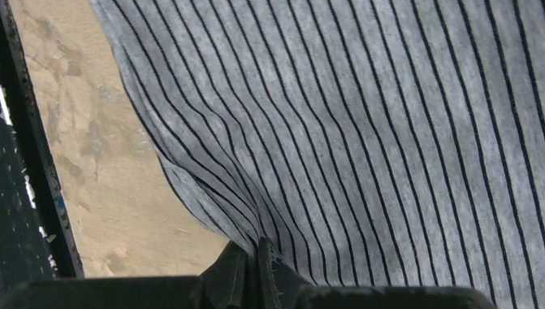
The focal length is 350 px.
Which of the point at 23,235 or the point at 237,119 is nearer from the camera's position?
the point at 237,119

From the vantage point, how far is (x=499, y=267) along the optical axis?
134 mm

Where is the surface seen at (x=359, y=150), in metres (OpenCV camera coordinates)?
(0.031, -0.002, 0.130)

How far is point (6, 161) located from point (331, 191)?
165mm

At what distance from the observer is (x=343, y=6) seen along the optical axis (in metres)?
0.114

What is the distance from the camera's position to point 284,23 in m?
0.119

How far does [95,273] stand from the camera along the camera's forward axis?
0.193 meters

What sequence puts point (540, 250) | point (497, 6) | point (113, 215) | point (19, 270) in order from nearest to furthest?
point (497, 6), point (540, 250), point (113, 215), point (19, 270)

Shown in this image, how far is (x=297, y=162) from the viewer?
13.5cm

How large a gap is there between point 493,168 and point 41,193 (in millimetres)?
207

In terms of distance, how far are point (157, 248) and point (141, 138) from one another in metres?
0.058

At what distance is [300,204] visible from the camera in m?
0.141

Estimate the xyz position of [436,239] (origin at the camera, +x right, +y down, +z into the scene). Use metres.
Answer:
(0.062, 0.032, 0.135)

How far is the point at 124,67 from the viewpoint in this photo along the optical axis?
0.142 m

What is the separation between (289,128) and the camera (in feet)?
0.432

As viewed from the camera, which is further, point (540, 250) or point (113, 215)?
point (113, 215)

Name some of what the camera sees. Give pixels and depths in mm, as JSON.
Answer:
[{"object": "striped cloth", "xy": [395, 102], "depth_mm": 121}]

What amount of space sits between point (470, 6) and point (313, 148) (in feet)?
0.218
